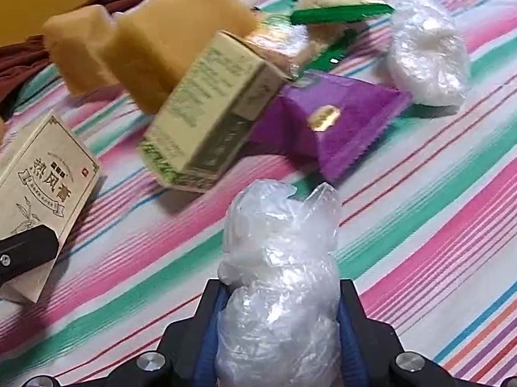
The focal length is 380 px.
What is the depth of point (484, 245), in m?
0.130
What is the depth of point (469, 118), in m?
0.169
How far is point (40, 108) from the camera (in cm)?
33.3
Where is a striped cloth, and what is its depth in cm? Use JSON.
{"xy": [506, 230], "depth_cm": 13.0}
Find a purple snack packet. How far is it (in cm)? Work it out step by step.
Pixel: (325, 117)
Edge pixels: (280, 91), (373, 140)
Size in pixels = sqrt((373 - 280)^2 + (140 - 91)^2) = 105 px
Physical size ≈ 4.7 cm
Depth = focal length * physical size / size in pixels = 380 * 4.7 / 105 = 17.0 cm
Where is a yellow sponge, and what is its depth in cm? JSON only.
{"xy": [159, 37], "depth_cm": 16.7}
